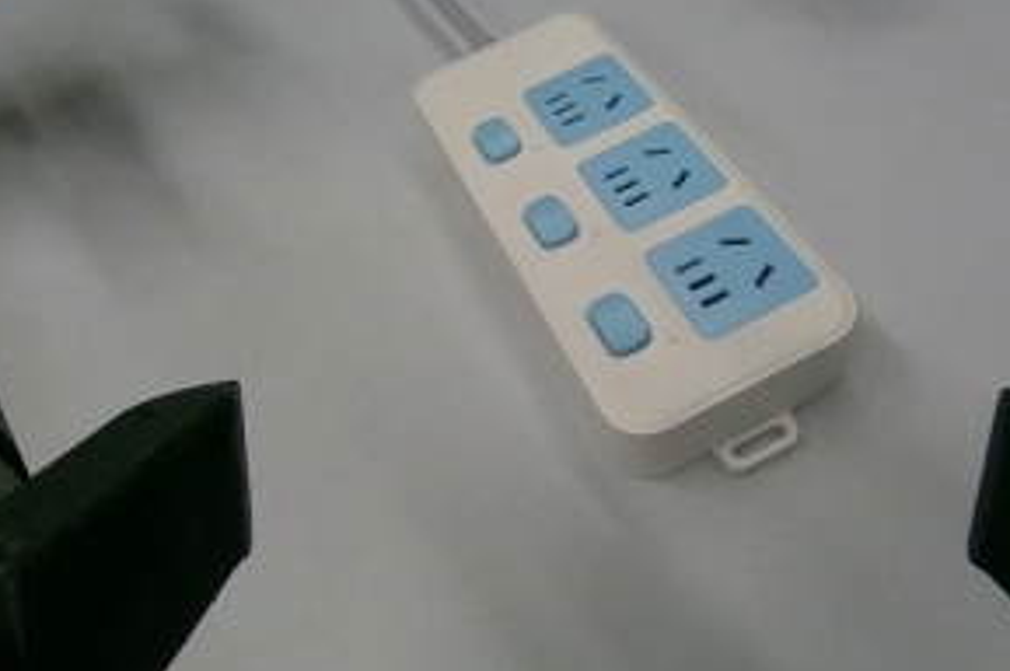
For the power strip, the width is 7.0 cm.
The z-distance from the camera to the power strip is 19.8 cm.
